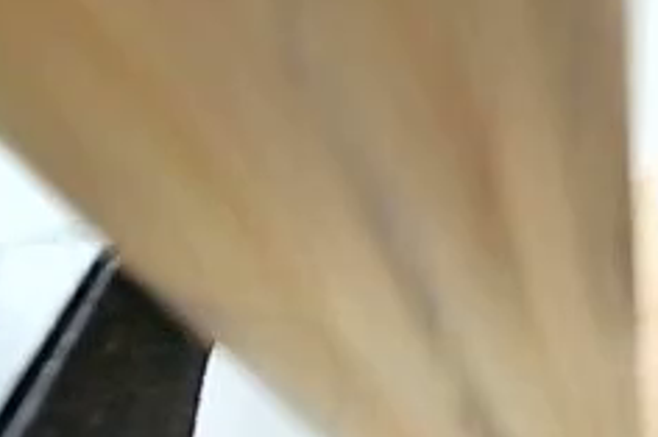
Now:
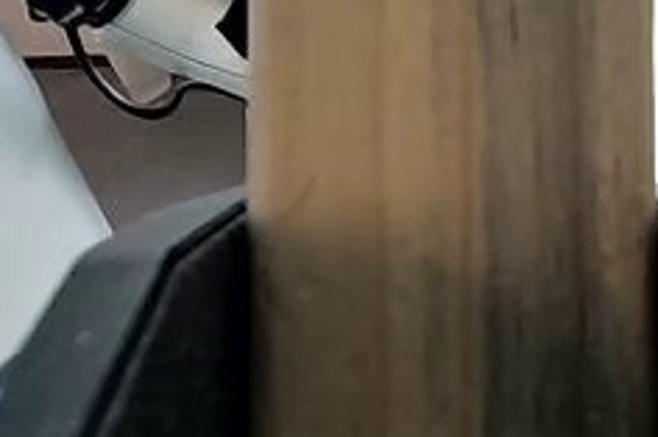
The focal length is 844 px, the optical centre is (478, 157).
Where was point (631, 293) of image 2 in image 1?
moved
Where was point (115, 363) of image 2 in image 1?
on the gripper
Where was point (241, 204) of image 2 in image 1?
on the gripper
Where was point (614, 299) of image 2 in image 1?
moved
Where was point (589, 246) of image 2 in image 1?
moved
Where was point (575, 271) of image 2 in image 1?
moved
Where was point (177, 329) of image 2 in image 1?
on the gripper
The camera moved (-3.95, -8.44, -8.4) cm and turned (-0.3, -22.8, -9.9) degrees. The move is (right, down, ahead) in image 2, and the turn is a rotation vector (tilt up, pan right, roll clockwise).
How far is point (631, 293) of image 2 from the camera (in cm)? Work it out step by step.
Same point in image 1: it moved, so can't triangulate
Depth by eye ≈ 8.3 cm
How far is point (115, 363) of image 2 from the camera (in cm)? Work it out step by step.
Same point in image 1: it moves with the camera, so can't triangulate
Depth by eye ≈ 6.3 cm
